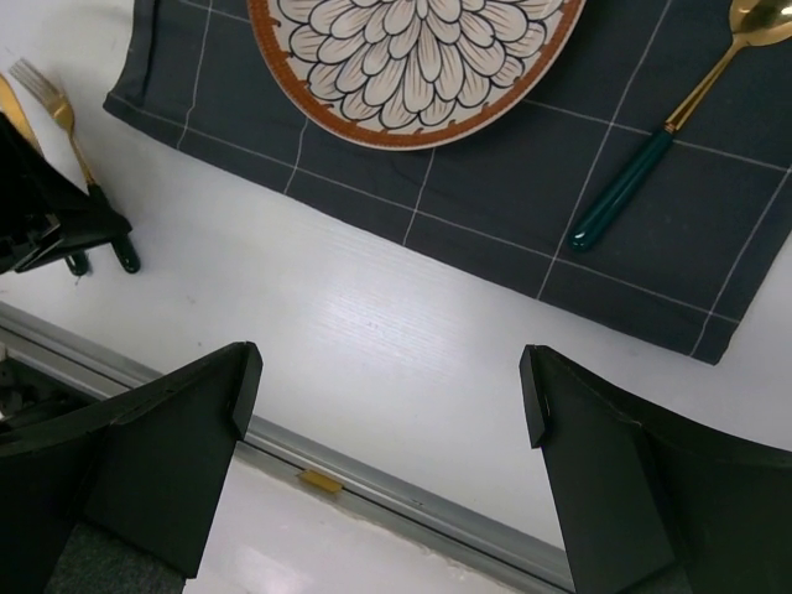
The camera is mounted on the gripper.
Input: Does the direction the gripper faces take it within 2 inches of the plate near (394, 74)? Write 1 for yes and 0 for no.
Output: 1
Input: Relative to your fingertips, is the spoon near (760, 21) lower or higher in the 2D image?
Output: higher
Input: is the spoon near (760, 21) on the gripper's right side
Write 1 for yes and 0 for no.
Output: 1
